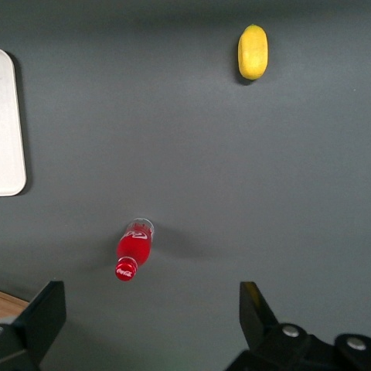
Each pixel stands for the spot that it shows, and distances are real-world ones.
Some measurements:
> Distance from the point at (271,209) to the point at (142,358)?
The distance from the point at (142,358) to the point at (271,209) is 0.410 metres.
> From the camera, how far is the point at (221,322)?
From the viewpoint of this photo, the point at (221,322) is 0.615 metres away.
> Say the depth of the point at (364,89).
Along the camera's viewing axis, the point at (364,89) is 0.561 metres out.
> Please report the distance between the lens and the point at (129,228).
The z-distance from the camera to the point at (129,228) is 0.519 metres.
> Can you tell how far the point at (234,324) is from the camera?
The distance between the lens and the point at (234,324) is 0.617 metres.
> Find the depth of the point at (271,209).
From where the picture was taken, the point at (271,209) is about 0.585 metres away.
